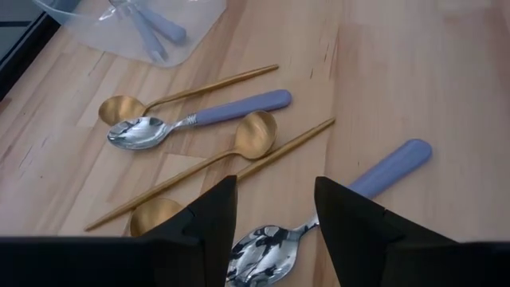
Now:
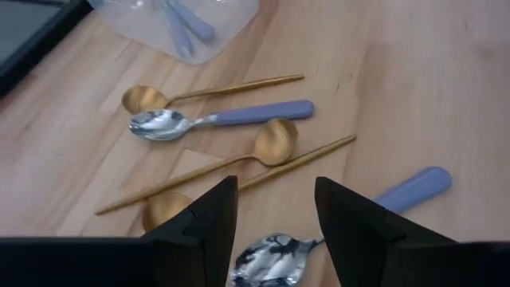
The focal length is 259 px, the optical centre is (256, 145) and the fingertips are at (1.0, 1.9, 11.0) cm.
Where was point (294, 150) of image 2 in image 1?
[275, 141]
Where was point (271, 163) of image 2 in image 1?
[253, 156]
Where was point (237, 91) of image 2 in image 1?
[213, 89]
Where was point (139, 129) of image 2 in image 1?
[118, 140]
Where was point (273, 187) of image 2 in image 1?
[258, 181]
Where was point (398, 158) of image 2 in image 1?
[378, 135]
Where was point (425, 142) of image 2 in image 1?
[403, 116]
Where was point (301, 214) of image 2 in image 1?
[288, 203]
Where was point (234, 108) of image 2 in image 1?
[212, 107]
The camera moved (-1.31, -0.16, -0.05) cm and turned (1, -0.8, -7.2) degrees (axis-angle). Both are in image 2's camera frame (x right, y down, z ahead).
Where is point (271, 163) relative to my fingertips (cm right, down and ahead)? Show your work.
Match in image 1: (253, 156)
Lens distortion: small
With the camera's turn undone = (253, 156) rotated by (-1, 0.8, 7.2) degrees = (255, 160)
Disparity in x = 255 − 271 = -16 px
Pixels from centre = 255 − 256 = -1 px
Depth = (focal length × move right − pixels from centre × move ahead) / disparity = (259 × (-1.31) − (-1) × (-0.05)) / (-16) = (-339.29 − 0.05) / (-16) = -339.34 / (-16) = 21.2 cm
Right of the camera = (x − centre x) × depth / focal length = (271 − 256) × 21.2 / 259 = 1.2 cm
Down from the camera = (y − centre y) × depth / focal length = (163 − 145) × 21.2 / 259 = 1.5 cm
From the fingertips = (right, down, depth) − fingertips = (1.2, 1.5, 21.2) − (1.0, 1.9, 11.0) = (0.2, -0.4, 10.2) cm
Between the fingers? no
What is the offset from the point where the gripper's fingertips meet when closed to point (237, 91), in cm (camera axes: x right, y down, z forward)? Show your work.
Match in image 1: (213, 89)
Lens distortion: small
With the camera's turn undone = (213, 89) rotated by (-1, 0.8, 7.2) degrees = (224, 89)
Disparity in x = 224 − 237 = -13 px
Pixels from centre = 224 − 256 = -32 px
Depth = (focal length × move right − pixels from centre × move ahead) / disparity = (259 × (-1.31) − (-32) × (-0.05)) / (-13) = (-339.29 − 1.6) / (-13) = -340.89 / (-13) = 26.2 cm
Right of the camera = (x − centre x) × depth / focal length = (237 − 256) × 26.2 / 259 = -1.9 cm
Down from the camera = (y − centre y) × depth / focal length = (91 − 145) × 26.2 / 259 = -5.5 cm
From the fingertips = (right, down, depth) − fingertips = (-1.9, -5.5, 26.2) − (1.0, 1.9, 11.0) = (-2.9, -7.4, 15.2) cm
Between the fingers? no
